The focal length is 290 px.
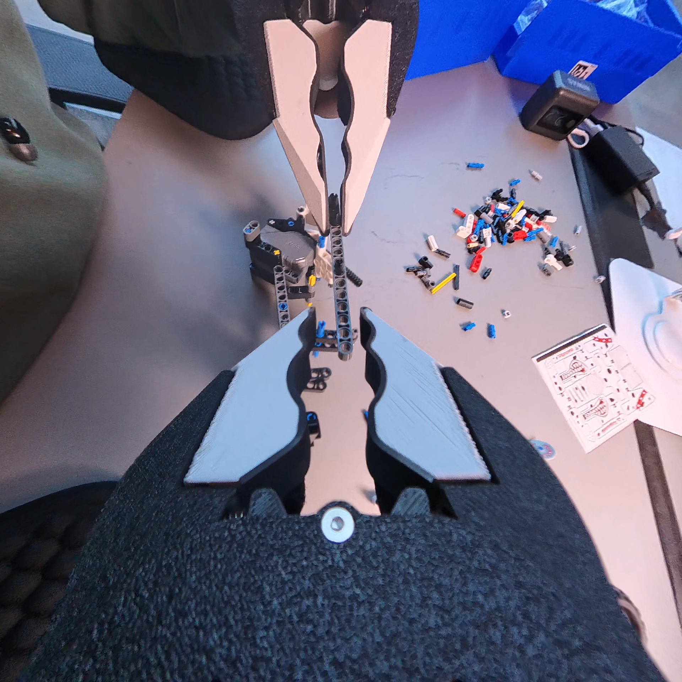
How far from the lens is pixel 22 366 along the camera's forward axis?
194mm

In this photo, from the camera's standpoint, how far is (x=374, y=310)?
0.930 ft

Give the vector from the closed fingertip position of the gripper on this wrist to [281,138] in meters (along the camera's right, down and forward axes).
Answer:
(-0.033, -0.099, 0.007)

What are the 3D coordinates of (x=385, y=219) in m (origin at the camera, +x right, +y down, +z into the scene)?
(0.050, -0.136, 0.321)

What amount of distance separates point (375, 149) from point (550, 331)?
0.970 feet

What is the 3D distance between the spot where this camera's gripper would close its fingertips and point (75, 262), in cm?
20.9

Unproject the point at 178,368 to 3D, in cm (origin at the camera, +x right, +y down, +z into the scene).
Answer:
(-12.8, 2.2, 22.5)

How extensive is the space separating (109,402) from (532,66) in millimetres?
721

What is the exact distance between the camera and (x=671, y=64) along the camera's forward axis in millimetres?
2538

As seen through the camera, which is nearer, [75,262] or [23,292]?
[23,292]

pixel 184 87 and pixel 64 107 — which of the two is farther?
pixel 64 107

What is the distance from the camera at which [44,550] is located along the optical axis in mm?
161

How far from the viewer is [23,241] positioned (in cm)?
17.1

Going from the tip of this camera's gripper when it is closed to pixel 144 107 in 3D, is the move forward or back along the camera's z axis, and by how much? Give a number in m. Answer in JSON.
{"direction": "forward", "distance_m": 0.134}

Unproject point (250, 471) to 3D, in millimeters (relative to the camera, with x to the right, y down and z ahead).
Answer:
(-20, 29, 64)

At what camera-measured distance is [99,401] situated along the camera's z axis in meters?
0.206

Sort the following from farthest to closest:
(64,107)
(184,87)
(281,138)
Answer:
(64,107), (184,87), (281,138)

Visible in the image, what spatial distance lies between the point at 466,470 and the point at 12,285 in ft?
0.829

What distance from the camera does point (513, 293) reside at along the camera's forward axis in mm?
335

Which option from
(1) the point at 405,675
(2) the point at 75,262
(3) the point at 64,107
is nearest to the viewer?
(1) the point at 405,675

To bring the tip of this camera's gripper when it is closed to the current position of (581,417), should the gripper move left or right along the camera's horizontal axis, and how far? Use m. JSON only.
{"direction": "right", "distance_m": 0.255}

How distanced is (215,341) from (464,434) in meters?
0.214

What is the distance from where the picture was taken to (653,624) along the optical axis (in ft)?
0.841

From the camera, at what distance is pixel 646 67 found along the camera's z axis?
0.472 metres

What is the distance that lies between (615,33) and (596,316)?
433 mm
